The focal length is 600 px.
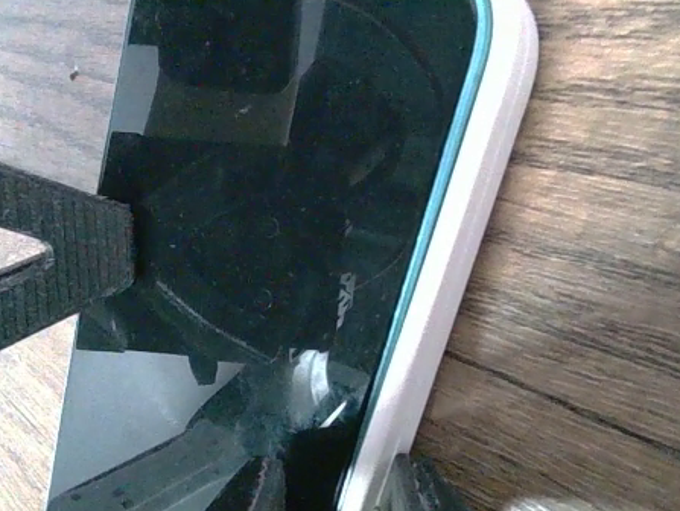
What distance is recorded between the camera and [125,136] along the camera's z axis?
4.50 inches

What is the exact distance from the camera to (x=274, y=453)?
0.310 ft

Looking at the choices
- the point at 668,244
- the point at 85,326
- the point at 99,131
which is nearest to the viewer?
the point at 668,244

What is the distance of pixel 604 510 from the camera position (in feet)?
0.257

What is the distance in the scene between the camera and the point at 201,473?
10.4cm

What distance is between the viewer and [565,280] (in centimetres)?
8.2

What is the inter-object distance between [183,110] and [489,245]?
0.058 metres

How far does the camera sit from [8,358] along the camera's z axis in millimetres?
192

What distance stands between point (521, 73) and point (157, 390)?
0.272 feet

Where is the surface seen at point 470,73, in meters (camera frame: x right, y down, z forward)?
(0.017, -0.023, 0.078)

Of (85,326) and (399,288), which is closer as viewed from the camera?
(399,288)

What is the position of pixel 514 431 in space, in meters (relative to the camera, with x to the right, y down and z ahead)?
(0.026, 0.026, 0.086)

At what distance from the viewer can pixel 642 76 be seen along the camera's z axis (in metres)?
0.077

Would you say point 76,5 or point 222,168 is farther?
point 76,5

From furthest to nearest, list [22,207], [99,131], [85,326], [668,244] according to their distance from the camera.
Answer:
[99,131] → [85,326] → [22,207] → [668,244]

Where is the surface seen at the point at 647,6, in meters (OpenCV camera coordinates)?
(0.039, -0.032, 0.077)

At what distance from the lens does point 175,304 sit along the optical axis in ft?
0.355

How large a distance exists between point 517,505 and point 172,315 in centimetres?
6.7

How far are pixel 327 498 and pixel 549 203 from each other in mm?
55

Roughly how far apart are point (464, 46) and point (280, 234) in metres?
0.039

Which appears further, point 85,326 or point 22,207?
point 85,326

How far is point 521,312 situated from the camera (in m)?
0.086

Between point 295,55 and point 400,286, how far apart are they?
0.039m
